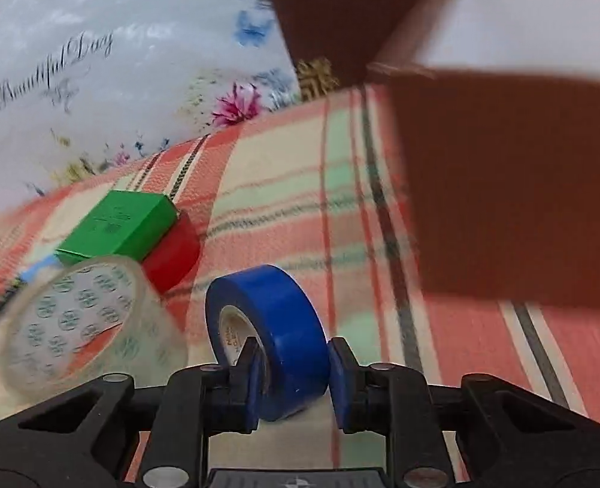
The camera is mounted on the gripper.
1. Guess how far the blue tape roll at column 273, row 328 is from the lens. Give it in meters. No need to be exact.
Its depth is about 0.12 meters.
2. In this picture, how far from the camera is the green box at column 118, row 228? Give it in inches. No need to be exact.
That's 10 inches.
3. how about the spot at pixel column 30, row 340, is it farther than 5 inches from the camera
yes
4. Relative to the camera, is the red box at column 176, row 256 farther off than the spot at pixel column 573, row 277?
yes
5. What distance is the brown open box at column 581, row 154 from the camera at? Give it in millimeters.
It's about 102 millimeters away.
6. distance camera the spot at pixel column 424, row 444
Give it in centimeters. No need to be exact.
The depth is 7 centimeters.
